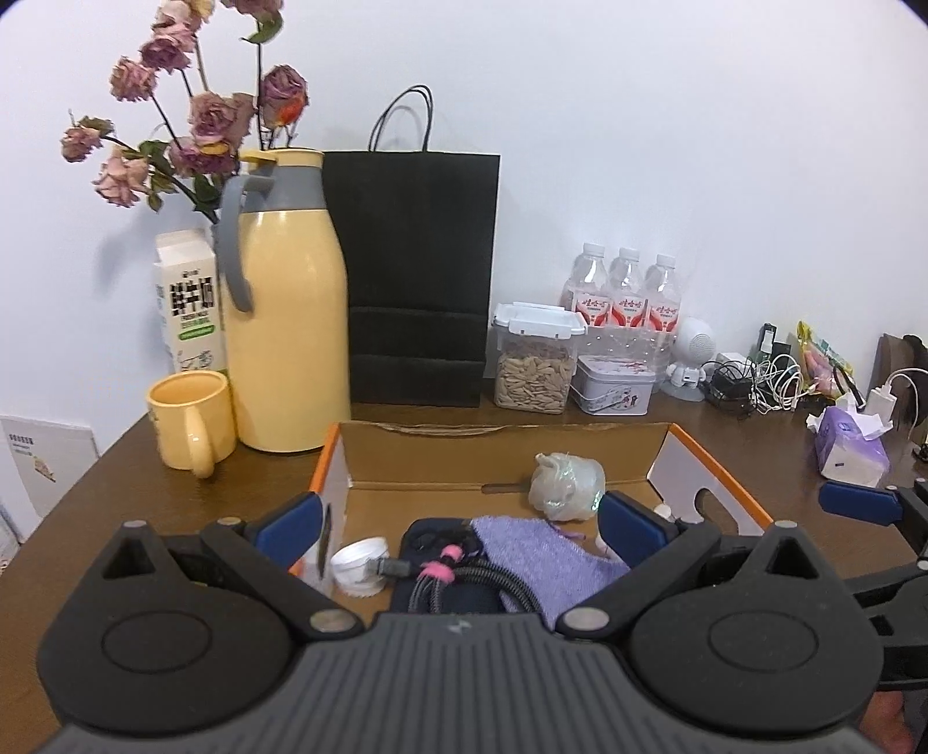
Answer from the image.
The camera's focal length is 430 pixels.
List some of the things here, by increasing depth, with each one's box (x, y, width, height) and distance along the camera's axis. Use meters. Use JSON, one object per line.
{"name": "coiled black cable", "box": [408, 560, 134, 54], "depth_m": 0.233}
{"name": "purple cloth", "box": [472, 517, 157, 111], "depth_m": 0.291}
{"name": "white plastic bag", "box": [528, 452, 78, 69], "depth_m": 0.333}
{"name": "yellow mug", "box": [147, 370, 90, 108], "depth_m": 0.349}
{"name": "yellow thermos jug", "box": [215, 148, 135, 304], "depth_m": 0.364}
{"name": "open cardboard box", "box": [298, 422, 474, 201], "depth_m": 0.384}
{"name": "white milk carton", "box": [155, 229, 71, 143], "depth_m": 0.434}
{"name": "black paper bag", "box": [323, 85, 176, 320], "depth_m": 0.496}
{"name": "clear plastic food container", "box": [493, 302, 93, 112], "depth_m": 0.535}
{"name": "clear water bottle", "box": [560, 243, 51, 83], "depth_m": 0.611}
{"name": "clear water bottle", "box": [644, 255, 38, 77], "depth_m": 0.619}
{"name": "clear water bottle", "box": [607, 248, 41, 80], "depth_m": 0.620}

